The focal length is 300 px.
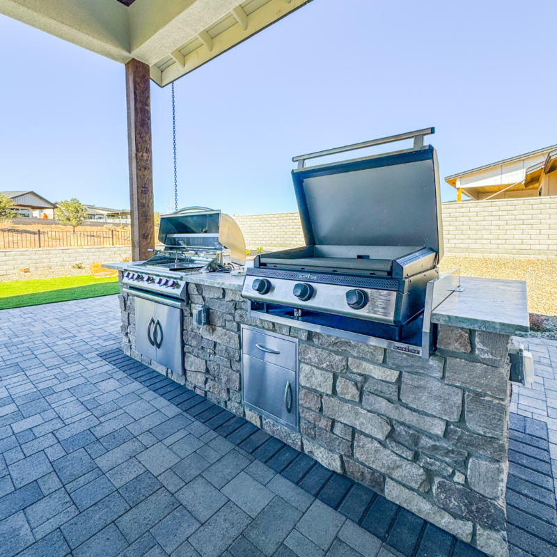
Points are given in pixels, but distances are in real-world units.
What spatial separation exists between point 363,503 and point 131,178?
13.2ft

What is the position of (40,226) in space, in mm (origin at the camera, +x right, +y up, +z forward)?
(-12983, 2824, 16281)

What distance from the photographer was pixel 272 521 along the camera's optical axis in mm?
1459

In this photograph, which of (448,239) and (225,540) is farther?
(448,239)

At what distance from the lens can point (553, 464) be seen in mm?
1817

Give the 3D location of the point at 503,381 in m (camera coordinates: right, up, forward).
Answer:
(0.90, -0.41, 1.19)

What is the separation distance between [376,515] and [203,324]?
1633mm

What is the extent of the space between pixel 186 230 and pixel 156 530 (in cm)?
260

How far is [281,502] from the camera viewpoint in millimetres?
1569

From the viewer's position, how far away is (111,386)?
2.84 metres

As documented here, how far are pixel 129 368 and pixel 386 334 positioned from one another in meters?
2.86

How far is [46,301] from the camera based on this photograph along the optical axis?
6020 mm

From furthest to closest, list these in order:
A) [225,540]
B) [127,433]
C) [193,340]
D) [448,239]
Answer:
1. [448,239]
2. [193,340]
3. [127,433]
4. [225,540]

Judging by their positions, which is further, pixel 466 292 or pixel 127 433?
pixel 127 433

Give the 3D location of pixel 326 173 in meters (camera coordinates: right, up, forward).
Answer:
(0.30, 0.66, 1.88)

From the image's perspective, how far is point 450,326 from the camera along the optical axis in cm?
128

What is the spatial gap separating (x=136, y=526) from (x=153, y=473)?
344 millimetres

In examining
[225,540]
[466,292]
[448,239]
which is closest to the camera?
[225,540]

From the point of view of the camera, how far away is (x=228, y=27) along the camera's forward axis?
11.7ft

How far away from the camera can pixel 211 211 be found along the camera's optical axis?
282 centimetres

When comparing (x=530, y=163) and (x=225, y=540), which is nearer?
(x=225, y=540)

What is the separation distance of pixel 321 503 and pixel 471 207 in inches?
264

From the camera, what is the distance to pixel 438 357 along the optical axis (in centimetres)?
134
